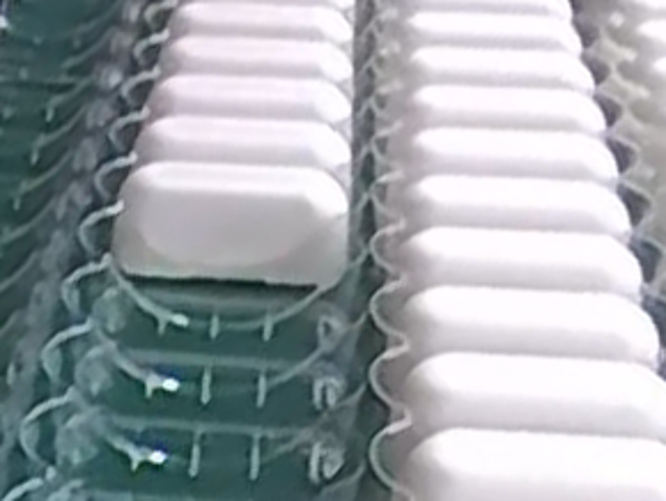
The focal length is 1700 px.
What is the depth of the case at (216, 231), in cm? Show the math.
Endpoints: (115, 217), (349, 230)
True size: about 6.4 cm
Apparent size = sqrt((349 - 115)^2 + (230 - 217)^2) = 234 px
Depth = focal length * true size / apparent size = 1700 * 6.4 / 234 = 46.5 cm
